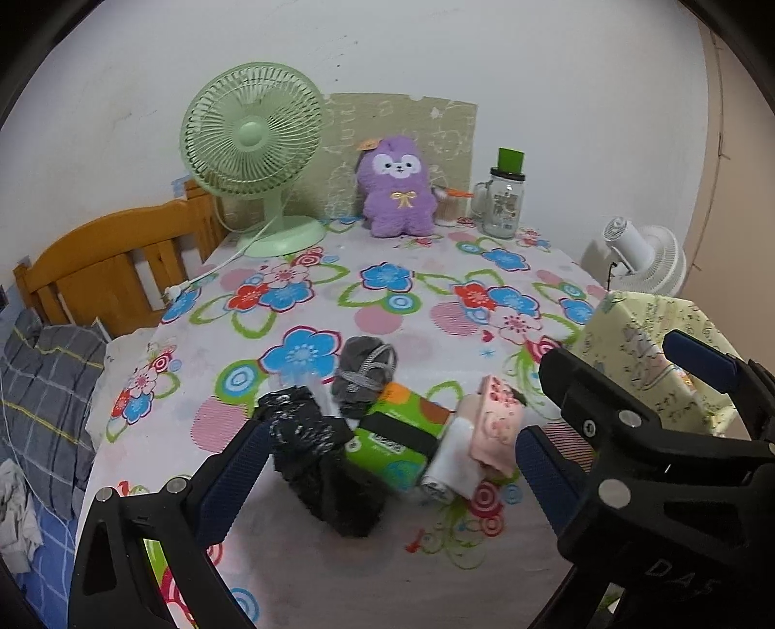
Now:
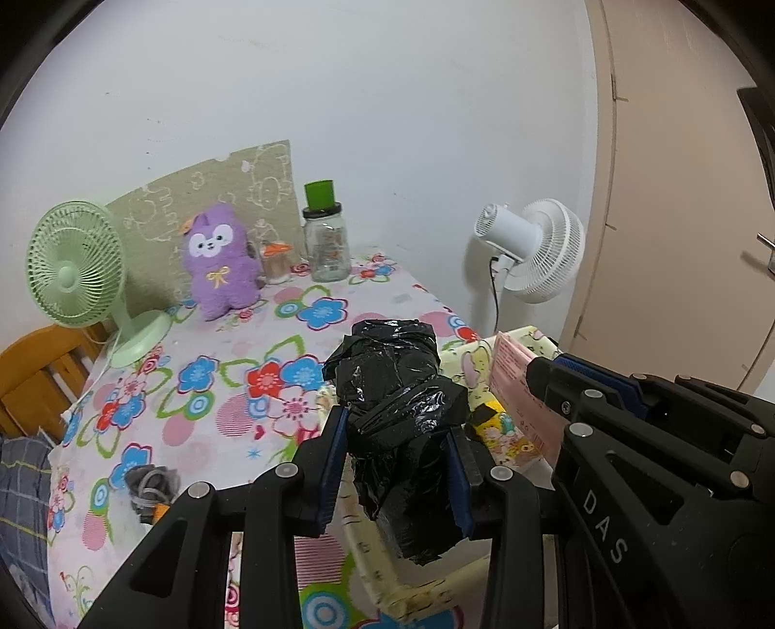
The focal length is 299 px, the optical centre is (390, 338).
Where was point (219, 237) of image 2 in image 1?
[408, 164]
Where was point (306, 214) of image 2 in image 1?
[495, 172]
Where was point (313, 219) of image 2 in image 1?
[500, 178]
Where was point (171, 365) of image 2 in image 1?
[344, 264]
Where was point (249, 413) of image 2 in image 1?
[469, 319]
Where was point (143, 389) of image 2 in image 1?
[306, 278]
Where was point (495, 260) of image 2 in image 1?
[614, 265]
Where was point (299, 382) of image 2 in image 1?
[510, 305]
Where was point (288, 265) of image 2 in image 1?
[456, 214]
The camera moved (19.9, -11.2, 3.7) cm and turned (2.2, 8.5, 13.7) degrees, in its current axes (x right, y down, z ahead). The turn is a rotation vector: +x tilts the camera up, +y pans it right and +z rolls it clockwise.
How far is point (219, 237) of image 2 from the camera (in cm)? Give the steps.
Same point in image 1: (408, 164)
Lens distortion: too large to triangulate
Estimated depth ≈ 46.3 cm
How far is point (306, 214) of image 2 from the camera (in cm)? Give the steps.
Same point in image 1: (495, 172)
Lens distortion: too large to triangulate
Estimated depth ≈ 48.0 cm
